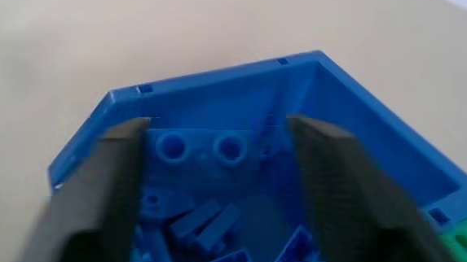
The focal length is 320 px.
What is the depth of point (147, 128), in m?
0.098
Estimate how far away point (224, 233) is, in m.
0.178
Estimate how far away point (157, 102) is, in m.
0.157
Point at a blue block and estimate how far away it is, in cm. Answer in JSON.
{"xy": [210, 243], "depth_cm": 17.1}
